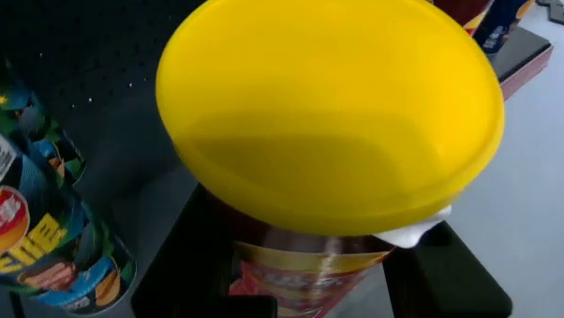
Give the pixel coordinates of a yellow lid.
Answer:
[331,102]

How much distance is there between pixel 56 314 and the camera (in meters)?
0.256

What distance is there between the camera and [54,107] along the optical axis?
0.377 m

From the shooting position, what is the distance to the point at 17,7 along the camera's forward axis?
0.306 m

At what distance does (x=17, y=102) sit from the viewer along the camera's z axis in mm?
260

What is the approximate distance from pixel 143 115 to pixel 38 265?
0.269 meters

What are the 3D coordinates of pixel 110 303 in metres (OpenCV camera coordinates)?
(-0.144, 0.122, 0.252)

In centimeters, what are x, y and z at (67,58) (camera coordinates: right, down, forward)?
(-25.2, -11.8, 35.8)

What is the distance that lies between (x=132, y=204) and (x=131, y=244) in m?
0.048

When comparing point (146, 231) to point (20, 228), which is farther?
point (146, 231)

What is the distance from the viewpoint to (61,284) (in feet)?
0.649

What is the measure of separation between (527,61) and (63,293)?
0.734 metres

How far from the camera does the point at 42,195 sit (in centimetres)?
16.4

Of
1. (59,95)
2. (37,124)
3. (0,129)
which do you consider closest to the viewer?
(0,129)

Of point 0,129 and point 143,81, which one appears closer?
point 0,129

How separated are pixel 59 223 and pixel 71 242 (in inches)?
0.69

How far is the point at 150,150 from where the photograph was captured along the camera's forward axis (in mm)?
374

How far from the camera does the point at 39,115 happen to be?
283 millimetres
